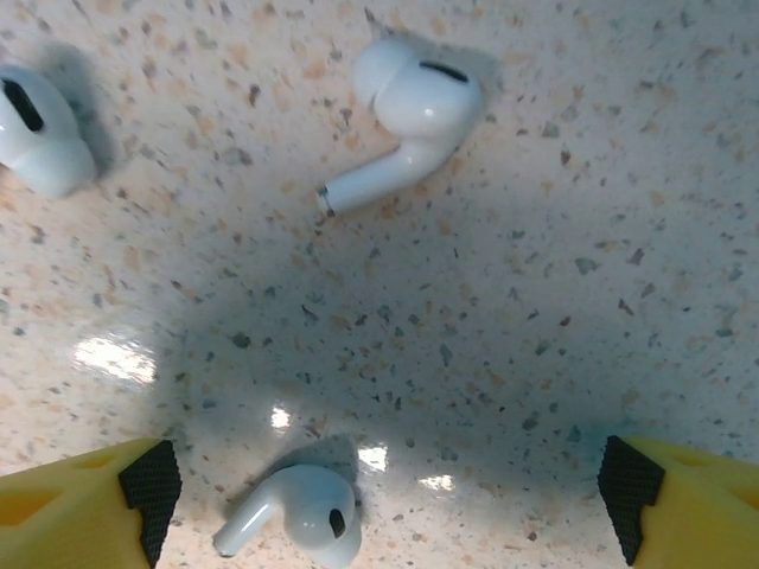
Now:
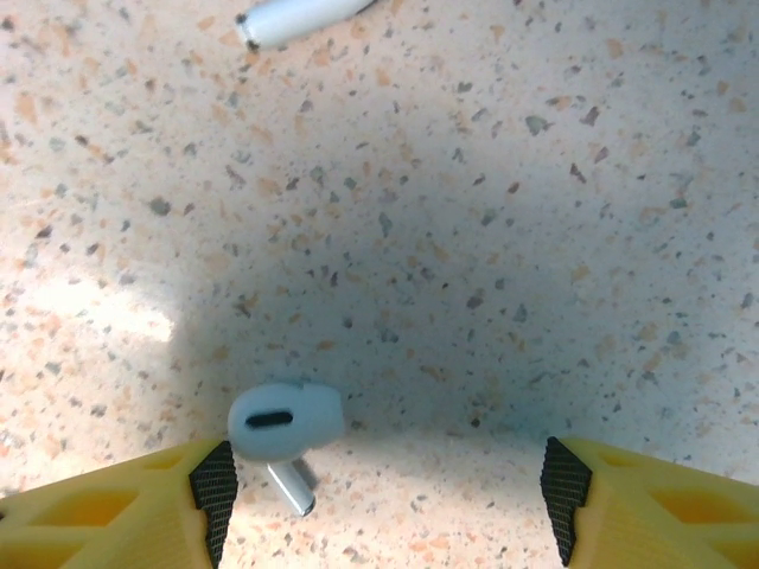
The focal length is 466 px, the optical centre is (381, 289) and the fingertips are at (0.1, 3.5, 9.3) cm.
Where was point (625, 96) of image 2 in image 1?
[668, 239]
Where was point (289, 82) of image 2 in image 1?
[360, 233]
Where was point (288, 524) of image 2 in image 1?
out of view
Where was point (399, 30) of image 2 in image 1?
[458, 188]
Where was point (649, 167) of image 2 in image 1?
[694, 300]
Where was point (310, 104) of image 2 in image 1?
[377, 252]
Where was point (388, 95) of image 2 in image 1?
[448, 243]
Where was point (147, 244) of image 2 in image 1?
[228, 373]
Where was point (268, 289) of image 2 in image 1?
[337, 412]
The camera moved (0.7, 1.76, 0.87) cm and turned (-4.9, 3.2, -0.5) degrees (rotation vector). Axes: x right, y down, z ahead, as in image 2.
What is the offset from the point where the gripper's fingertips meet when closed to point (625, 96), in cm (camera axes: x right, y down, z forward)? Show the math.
In image 1: (668, 239)
Lens distortion: small
With the camera's turn undone = (668, 239) rotated by (4.9, -3.2, 0.5) degrees = (637, 203)
Shift in y = 203 - 96 = 107 px
Pixels from centre = 203 - 289 = -86 px
Depth = (focal length * move down - pixels from centre * move ahead) / shift = (466 * 1.76 - (-86) * 0.87) / 107 = (820.16 - (-74.82)) / 107 = 894.98 / 107 = 8.4 cm
Right of the camera = (x - centre x) * depth / focal length = (625 - 381) * 8.4 / 466 = 4.4 cm
Down from the camera = (y - centre y) * depth / focal length = (96 - 289) * 8.4 / 466 = -3.5 cm
Offset = (right, down, depth) - fingertips = (4.4, -3.5, 8.4) - (0.1, 3.5, 9.3) = (4.3, -7.0, -0.9) cm
Would closing now pinch that exact spot? no
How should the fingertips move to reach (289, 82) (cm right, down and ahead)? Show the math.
In image 1: (360, 233)
Lens distortion: small
With the camera's turn undone = (360, 233) rotated by (4.9, -3.2, 0.5) degrees = (334, 191)
Shift in y = 191 - 82 = 109 px
Pixels from centre = 191 - 289 = -98 px
Depth = (focal length * move down - pixels from centre * move ahead) / shift = (466 * 1.76 - (-98) * 0.87) / 109 = (820.16 - (-85.26)) / 109 = 905.42 / 109 = 8.3 cm
Right of the camera = (x - centre x) * depth / focal length = (289 - 381) * 8.3 / 466 = -1.6 cm
Down from the camera = (y - centre y) * depth / focal length = (82 - 289) * 8.3 / 466 = -3.7 cm
Offset = (right, down, depth) - fingertips = (-1.6, -3.7, 8.3) - (0.1, 3.5, 9.3) = (-1.7, -7.2, -1.0) cm
Would closing now pinch that exact spot? no
